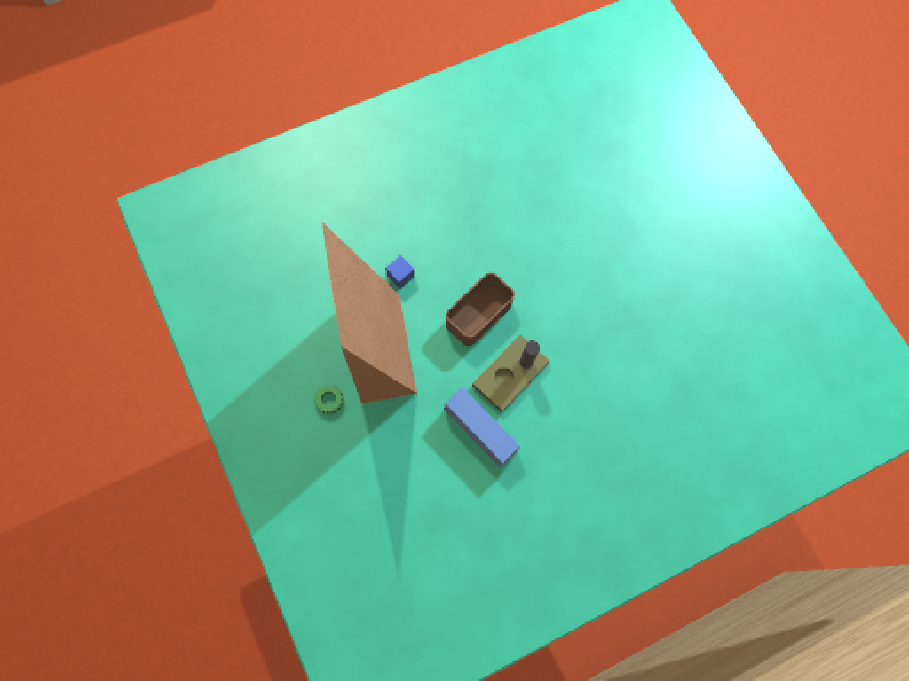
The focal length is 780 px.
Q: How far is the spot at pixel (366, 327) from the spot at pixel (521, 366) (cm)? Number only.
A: 19.8
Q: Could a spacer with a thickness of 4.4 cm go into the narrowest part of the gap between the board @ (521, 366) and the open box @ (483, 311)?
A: no
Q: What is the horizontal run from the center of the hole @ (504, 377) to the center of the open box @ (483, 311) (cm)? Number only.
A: 8.0
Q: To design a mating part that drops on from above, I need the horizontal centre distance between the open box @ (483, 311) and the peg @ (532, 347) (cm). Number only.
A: 7.7
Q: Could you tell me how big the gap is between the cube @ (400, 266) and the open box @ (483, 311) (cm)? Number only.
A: 6.2
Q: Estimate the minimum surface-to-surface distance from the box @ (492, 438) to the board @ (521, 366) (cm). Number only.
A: 1.5
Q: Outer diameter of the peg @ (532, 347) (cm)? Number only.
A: 1.5
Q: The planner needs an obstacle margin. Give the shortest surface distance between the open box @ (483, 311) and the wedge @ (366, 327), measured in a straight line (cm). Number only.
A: 4.4
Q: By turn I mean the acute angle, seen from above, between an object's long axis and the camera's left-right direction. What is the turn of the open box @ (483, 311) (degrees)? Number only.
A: 46
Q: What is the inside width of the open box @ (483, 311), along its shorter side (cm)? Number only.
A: 3.7
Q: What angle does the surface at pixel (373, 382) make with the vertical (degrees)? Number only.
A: 0
